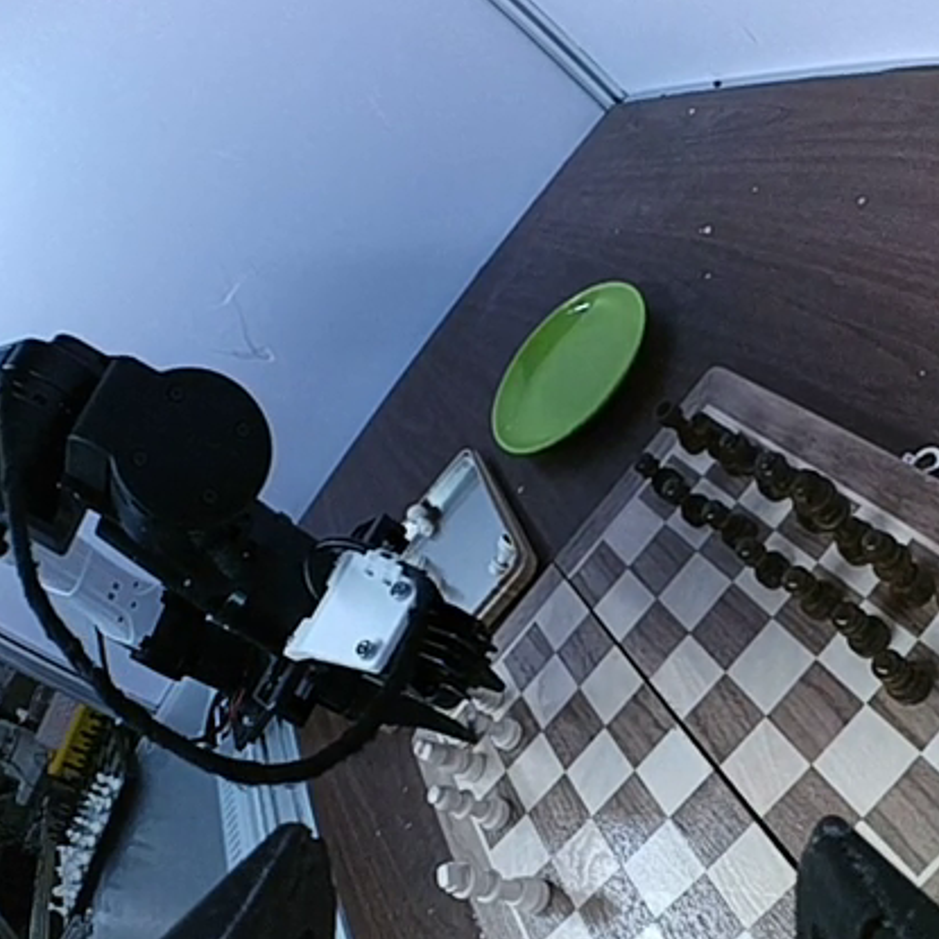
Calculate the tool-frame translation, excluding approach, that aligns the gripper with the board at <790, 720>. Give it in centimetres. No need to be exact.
right by 9 and down by 11
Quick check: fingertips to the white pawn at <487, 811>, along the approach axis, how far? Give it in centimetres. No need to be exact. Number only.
18
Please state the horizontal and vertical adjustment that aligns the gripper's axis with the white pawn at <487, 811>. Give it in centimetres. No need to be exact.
left by 3 and down by 21
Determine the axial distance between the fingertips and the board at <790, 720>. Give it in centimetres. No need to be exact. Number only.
14
